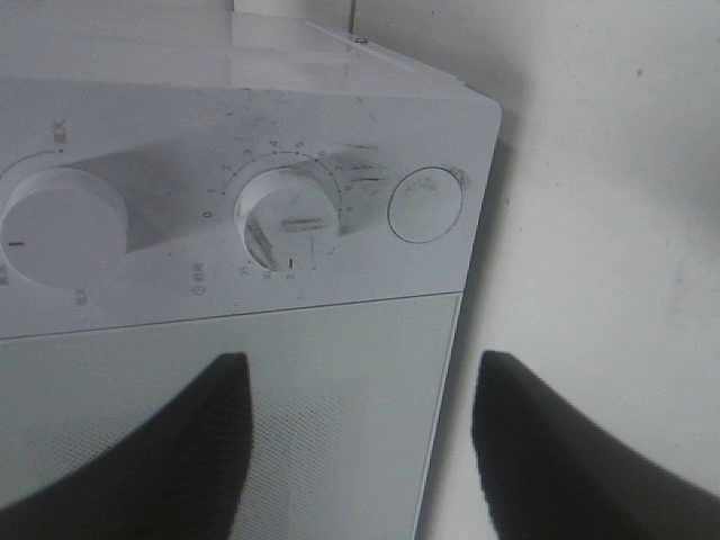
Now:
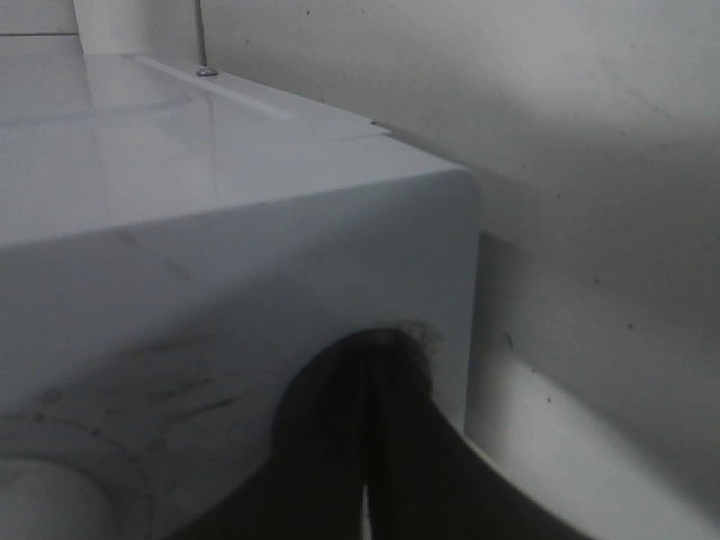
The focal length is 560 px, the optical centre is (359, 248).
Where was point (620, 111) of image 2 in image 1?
[567, 84]
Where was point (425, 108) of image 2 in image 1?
[488, 76]
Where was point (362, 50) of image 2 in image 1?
[460, 40]
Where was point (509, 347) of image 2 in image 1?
[506, 205]
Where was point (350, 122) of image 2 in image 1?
[446, 77]
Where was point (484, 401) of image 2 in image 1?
[490, 239]
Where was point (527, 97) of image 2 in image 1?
[534, 74]
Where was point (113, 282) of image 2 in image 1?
[350, 116]
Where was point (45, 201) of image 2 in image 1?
[326, 85]
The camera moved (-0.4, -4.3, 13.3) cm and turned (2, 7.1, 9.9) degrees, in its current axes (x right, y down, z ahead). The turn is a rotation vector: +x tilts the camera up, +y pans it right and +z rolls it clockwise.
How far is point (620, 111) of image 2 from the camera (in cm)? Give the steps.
Match in image 1: (567, 84)
Lens distortion: small
With the camera's turn undone = (567, 84) rotated by (-2, -7.1, -9.9) degrees = (462, 84)
Parallax in x = 462 − 620 = -158 px
Pixels from centre = 462 − 359 = 103 px
Depth = (focal length × move right − pixels from centre × move ahead) / parallax = (560 × (-0.4) − 103 × 13.3) / (-158) = (-224 − 1369.9) / (-158) = -1593.9 / (-158) = 10.1 cm
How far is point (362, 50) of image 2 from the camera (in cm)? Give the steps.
Match in image 1: (460, 40)
Lens distortion: small
With the camera's turn undone = (460, 40) rotated by (-2, -7.1, -9.9) degrees = (355, 56)
Parallax in x = 355 − 362 = -7 px, too small to triangulate
Estimated depth ≈ 16.9 cm
